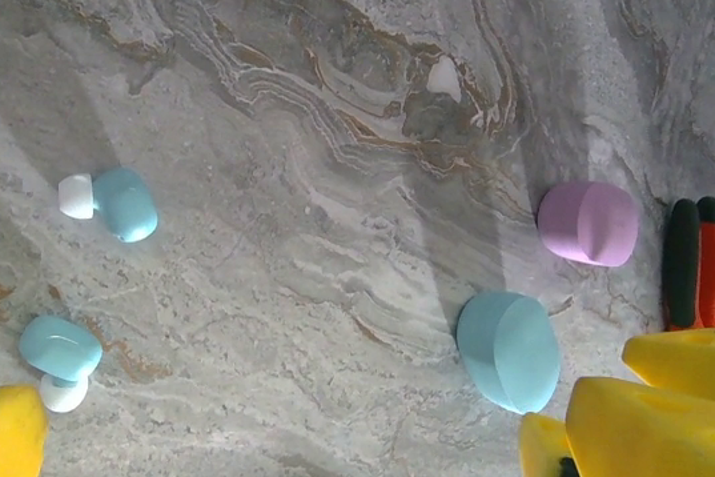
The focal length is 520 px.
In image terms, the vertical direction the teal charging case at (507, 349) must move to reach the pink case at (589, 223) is up.
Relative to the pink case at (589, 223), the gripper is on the left.
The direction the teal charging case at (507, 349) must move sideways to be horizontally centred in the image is left.
